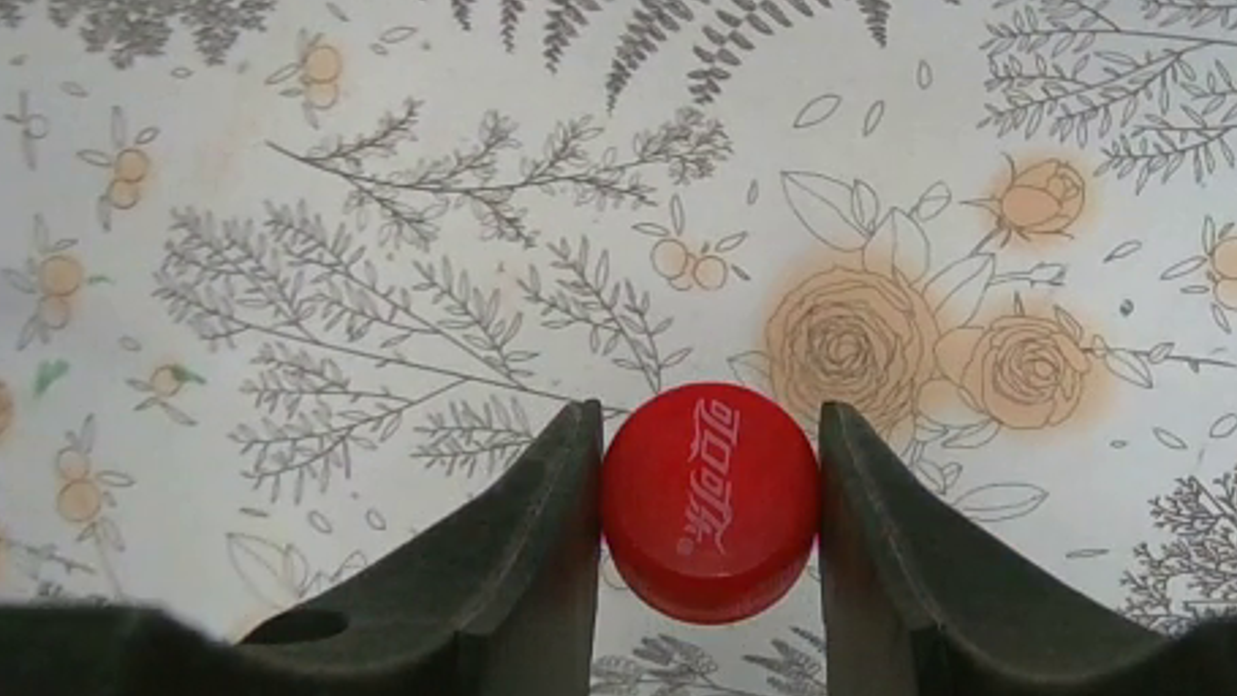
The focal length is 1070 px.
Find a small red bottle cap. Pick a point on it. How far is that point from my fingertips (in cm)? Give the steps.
Where the fingertips would meet: at (714, 432), depth ≈ 14.9 cm
Small red bottle cap: at (710, 507), depth ≈ 13.8 cm
Ahead = object depth - fingertip depth = 13.8 - 14.9 = -1.1 cm
Right of the fingertips ≈ 0.0 cm
Down from the fingertips ≈ 0.8 cm
Straight-line distance = sqrt(ahead^2 + right^2 + down^2) = sqrt((-1.1)^2 + 0.0^2 + 0.8^2) = 1.4 cm
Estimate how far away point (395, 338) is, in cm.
27.0
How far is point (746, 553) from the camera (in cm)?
13.8
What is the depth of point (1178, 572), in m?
0.238
